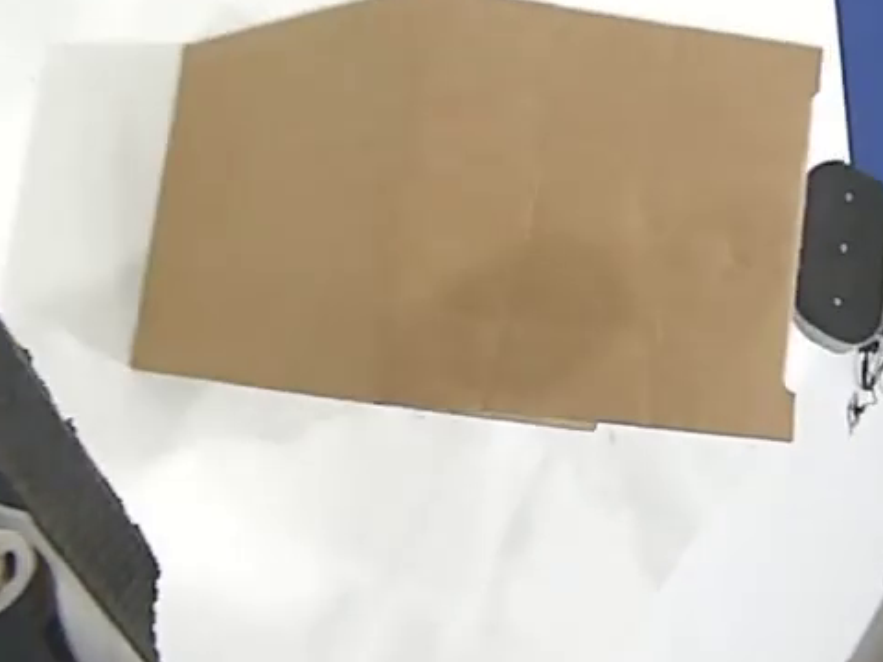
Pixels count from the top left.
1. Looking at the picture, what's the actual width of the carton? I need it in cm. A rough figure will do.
8 cm.
